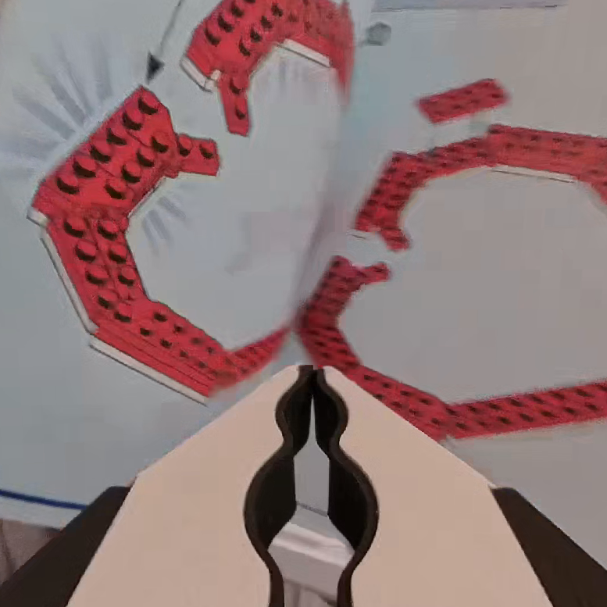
Checking: how far is the surface at (309, 337) from the instruction booklet at pixel (580, 245)? Answer: Approximately 7.5 cm.
i need the depth for the surface at (466, 117) Answer: Approximately 17.7 cm.
For this image, determine the depth of the instruction booklet at pixel (580, 245). Answer: Approximately 15.6 cm.
